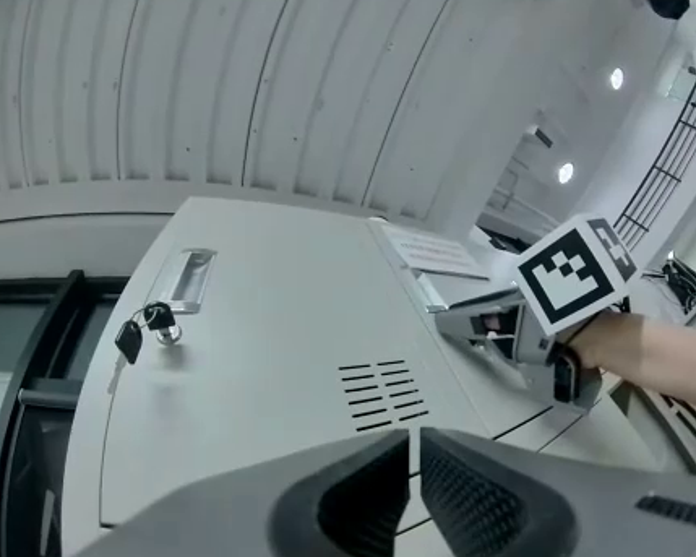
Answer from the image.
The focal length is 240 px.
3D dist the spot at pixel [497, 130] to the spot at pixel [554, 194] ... 17 ft
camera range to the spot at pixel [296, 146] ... 4 ft
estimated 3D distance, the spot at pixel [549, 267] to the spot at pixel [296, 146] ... 5 ft
